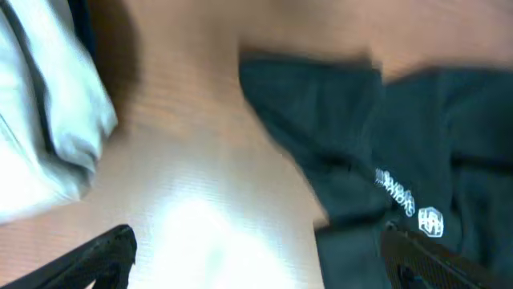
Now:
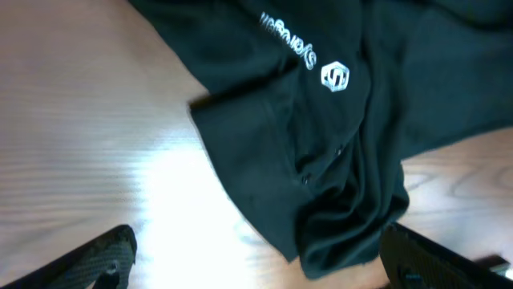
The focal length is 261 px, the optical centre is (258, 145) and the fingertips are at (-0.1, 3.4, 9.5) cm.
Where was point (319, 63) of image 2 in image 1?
[416, 211]
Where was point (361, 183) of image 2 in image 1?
out of view
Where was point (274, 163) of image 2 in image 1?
[378, 285]
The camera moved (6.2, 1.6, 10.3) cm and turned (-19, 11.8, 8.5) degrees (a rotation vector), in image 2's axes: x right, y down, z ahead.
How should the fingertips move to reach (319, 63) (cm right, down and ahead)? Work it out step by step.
In image 1: (416, 211)
Lens distortion: small
Without the rotation = (416, 211) rotated by (19, -11.8, -8.5) degrees = (349, 103)
Disparity in y = 103 - 63 = 40 px
Pixels from centre = 103 - 145 = -42 px
Depth = (focal length × move down - pixels from centre × move ahead) / disparity = (261 × 1.6 - (-42) × 10.3) / 40 = (417.6 - (-432.6)) / 40 = 850.2 / 40 = 21.3 cm
Right of the camera = (x - centre x) × depth / focal length = (319 - 258) × 21.3 / 261 = 5.0 cm
Down from the camera = (y - centre y) × depth / focal length = (63 - 145) × 21.3 / 261 = -6.7 cm
Offset = (right, down, depth) - fingertips = (5.0, -6.7, 21.3) - (-0.1, 3.4, 9.5) = (5.1, -10.1, 11.8) cm
Between the fingers? no
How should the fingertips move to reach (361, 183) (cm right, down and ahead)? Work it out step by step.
In image 1: out of view, so can't triangulate
Depth ≈ 26.1 cm
Right of the camera = (x - centre x) × depth / focal length = (361 - 258) × 26.1 / 261 = 10.3 cm
Down from the camera = (y - centre y) × depth / focal length = (183 - 145) × 26.1 / 261 = 3.8 cm
Offset = (right, down, depth) - fingertips = (10.3, 3.8, 26.1) - (-0.1, 3.4, 9.5) = (10.4, 0.4, 16.6) cm
Between the fingers? no
